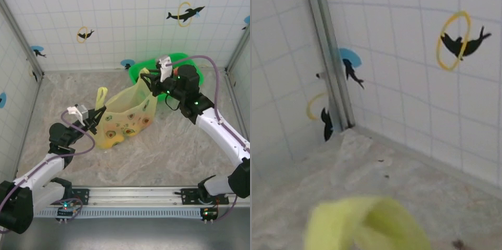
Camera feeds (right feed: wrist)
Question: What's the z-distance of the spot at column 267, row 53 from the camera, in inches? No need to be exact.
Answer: Roughly 30 in from the viewpoint.

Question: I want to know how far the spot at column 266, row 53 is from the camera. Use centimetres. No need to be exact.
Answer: Estimated at 76 cm.

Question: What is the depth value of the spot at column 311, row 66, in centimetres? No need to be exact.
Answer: Its depth is about 84 cm.

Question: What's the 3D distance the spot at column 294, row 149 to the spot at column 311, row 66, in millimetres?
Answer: Close to 195 mm.

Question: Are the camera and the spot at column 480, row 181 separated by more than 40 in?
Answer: No.

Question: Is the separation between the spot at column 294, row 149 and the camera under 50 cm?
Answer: No.

